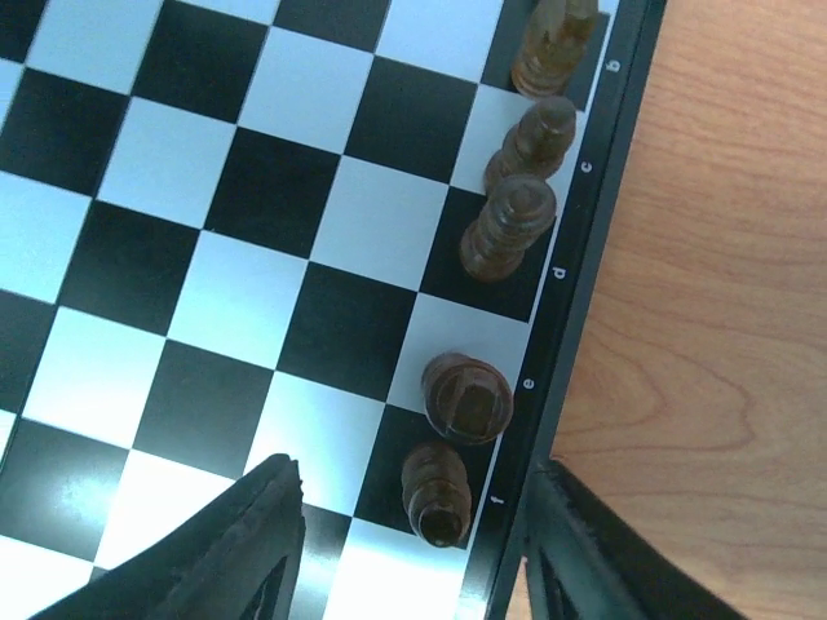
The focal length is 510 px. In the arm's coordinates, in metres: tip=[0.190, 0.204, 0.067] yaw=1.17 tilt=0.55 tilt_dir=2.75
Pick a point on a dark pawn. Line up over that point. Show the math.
Dark pawn: pixel (469, 401)
Going straight down, the gripper lands at: (420, 477)
Error right in the image ≈ 0.008 m
Error up in the image ≈ 0.017 m
Image right, in the arm's axes = (cos(yaw), sin(yaw)) = (cos(1.17), sin(1.17)) = (0.390, 0.921)
Image up, in the arm's axes = (-sin(yaw), cos(yaw)) = (-0.921, 0.390)
Move = error right × image right + error up × image up = 0.008 × (0.390, 0.921) + 0.017 × (-0.921, 0.390) = (-0.013, 0.014) m
Target = tip + move = (0.190, 0.204) + (-0.013, 0.014) = (0.177, 0.218) m
Length of the move = √((-0.013)² + 0.014²) = 0.019 m
Lined up to begin with (within 0.02 m)? 0.019 < 0.02, so yes
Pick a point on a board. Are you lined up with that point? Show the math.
Board: pixel (242, 181)
Going straight down, the gripper lands at: (420, 477)
Error right in the image ≈ -0.052 m
Error up in the image ≈ 0.074 m
Image right, in the arm's axes = (cos(yaw), sin(yaw)) = (cos(1.17), sin(1.17)) = (0.390, 0.921)
Image up, in the arm's axes = (-sin(yaw), cos(yaw)) = (-0.921, 0.390)
Move = error right × image right + error up × image up = -0.052 × (0.390, 0.921) + 0.074 × (-0.921, 0.390) = (-0.088, -0.019) m
Target = tip + move = (0.190, 0.204) + (-0.088, -0.019) = (0.102, 0.185) m
Length of the move = √((-0.088)² + (-0.019)²) = 0.090 m
Lined up (within 0.02 m)? 0.090 ≥ 0.02, so no
